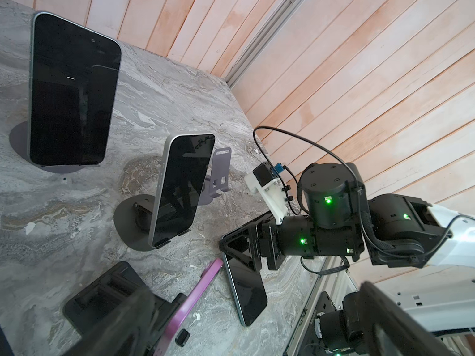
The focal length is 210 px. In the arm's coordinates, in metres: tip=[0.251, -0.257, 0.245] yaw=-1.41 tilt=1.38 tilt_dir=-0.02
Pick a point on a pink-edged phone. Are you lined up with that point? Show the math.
Pink-edged phone: at (198, 290)
Where the gripper would land if it went straight down: (168, 333)
Gap right in the image ≈ 0.012 m
Gap up in the image ≈ 0.026 m
Image right, in the arm's axes = (cos(yaw), sin(yaw)) = (cos(-1.41), sin(-1.41)) = (0.160, -0.987)
Image up, in the arm's axes = (-sin(yaw), cos(yaw)) = (0.987, 0.160)
Move = gap right × image right + gap up × image up = 0.012 × (0.160, -0.987) + 0.026 × (0.987, 0.160) = (0.028, -0.008) m
Target = tip + move = (0.251, -0.257) + (0.028, -0.008) = (0.279, -0.265) m
Length of the move = √(0.028² + (-0.008)²) = 0.029 m
Lined up (within 0.02 m)? 0.029 ≥ 0.02, so no
